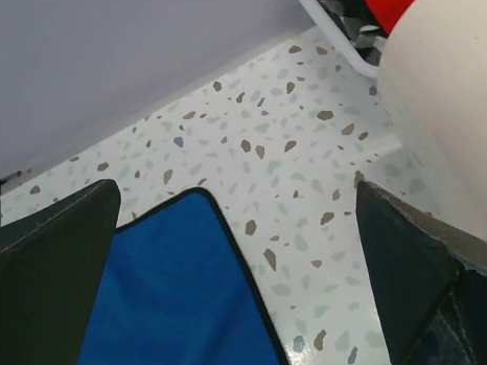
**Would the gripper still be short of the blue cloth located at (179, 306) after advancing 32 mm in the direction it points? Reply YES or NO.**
YES

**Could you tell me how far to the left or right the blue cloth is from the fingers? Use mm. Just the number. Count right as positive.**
-81

